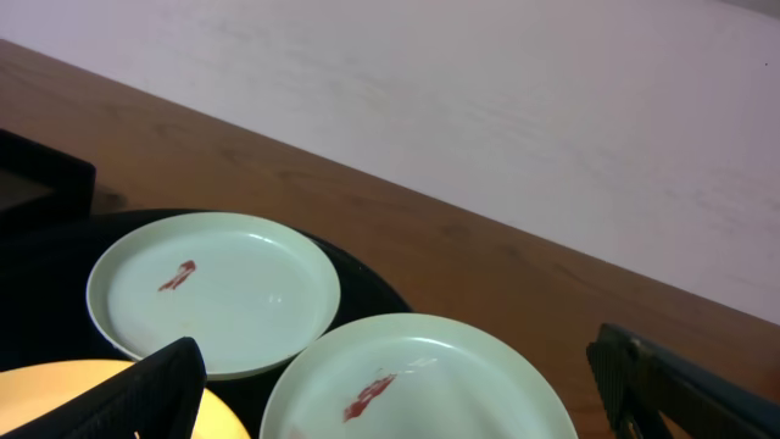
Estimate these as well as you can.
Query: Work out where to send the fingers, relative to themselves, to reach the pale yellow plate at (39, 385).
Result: Left by 7.3 inches; down by 3.8 inches; forward by 3.1 inches
